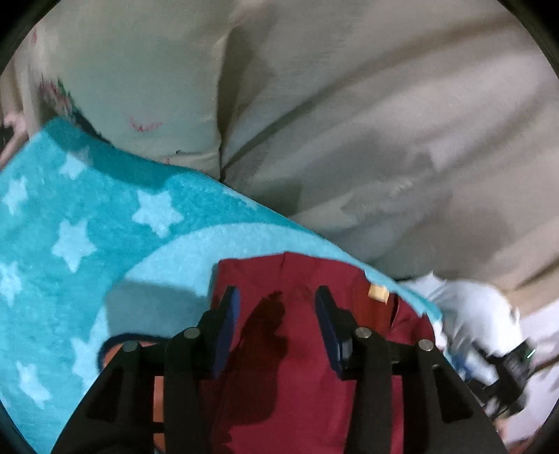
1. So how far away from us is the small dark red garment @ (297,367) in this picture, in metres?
0.186 metres
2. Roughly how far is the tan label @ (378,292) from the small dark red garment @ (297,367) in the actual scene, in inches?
6.4 inches
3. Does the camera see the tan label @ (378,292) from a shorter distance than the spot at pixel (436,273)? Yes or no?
Yes
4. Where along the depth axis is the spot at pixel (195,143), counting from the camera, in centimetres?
21.5 centimetres
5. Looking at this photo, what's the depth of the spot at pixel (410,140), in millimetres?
183 millimetres
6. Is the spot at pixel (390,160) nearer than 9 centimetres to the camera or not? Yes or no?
No
